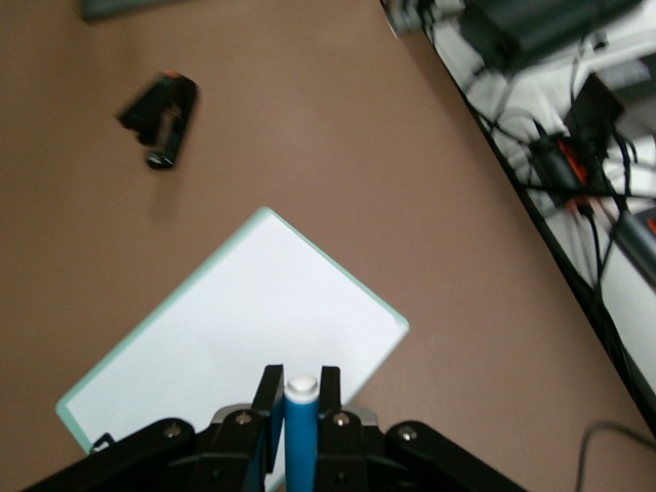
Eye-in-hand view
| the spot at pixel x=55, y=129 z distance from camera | 56.4 centimeters |
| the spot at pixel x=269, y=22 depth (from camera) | 62.6 centimeters |
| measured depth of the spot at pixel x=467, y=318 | 41.5 centimeters |
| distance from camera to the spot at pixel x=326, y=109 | 54.4 centimeters |
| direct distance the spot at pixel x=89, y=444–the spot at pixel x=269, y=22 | 61.9 centimeters |
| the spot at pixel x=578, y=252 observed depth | 44.4 centimeters |
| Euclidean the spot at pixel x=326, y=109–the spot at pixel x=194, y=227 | 23.8 centimeters |
